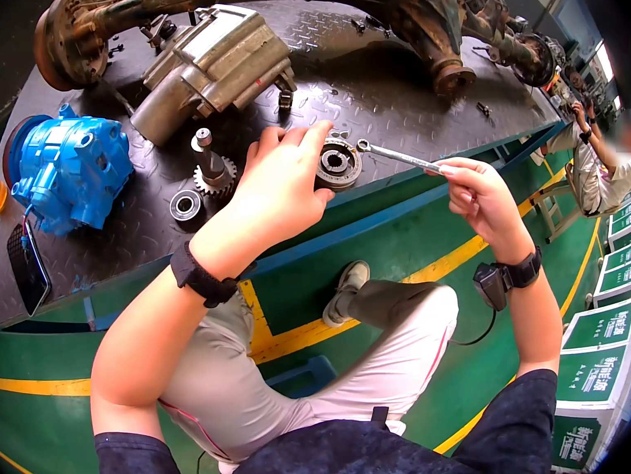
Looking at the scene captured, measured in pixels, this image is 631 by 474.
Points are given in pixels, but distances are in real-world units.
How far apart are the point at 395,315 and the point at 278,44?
1.907 feet

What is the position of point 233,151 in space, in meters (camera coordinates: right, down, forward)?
(-0.103, -0.108, 0.293)

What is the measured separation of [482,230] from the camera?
10.28 inches

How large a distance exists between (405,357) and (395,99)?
514mm

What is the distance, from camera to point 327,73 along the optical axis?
392 millimetres

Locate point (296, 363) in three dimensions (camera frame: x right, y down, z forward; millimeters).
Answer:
(-61, 458, 831)

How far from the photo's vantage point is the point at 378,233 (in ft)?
3.603

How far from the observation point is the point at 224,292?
0.658 ft

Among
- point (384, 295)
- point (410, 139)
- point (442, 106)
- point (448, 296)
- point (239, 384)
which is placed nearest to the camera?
point (239, 384)

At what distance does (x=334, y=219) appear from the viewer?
89.9cm

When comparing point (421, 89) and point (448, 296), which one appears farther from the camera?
point (448, 296)

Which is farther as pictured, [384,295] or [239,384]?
[384,295]

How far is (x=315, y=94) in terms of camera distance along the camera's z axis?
0.361 metres

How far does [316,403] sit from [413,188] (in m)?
1.057

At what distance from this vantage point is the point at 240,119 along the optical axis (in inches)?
12.52

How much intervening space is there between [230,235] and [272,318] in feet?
2.570

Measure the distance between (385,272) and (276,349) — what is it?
0.543 m

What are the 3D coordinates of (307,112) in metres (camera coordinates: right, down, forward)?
(-0.009, -0.186, 0.347)

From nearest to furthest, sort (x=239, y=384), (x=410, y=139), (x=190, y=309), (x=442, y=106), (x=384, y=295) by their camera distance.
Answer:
(x=190, y=309), (x=239, y=384), (x=410, y=139), (x=442, y=106), (x=384, y=295)

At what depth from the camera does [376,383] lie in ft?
1.523

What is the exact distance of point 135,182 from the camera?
26.7 cm

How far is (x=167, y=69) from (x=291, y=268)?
81.0 centimetres

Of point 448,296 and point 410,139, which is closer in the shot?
point 410,139
